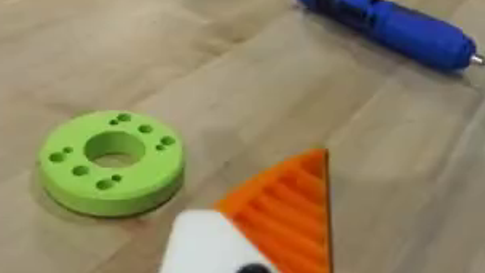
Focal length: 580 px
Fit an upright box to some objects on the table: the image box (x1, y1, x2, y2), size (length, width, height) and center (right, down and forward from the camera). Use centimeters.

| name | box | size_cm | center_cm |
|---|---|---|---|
| green round disc | [38, 110, 185, 217] | [8.6, 8.4, 2.1] | [-8.3, 1.9, 39.8] |

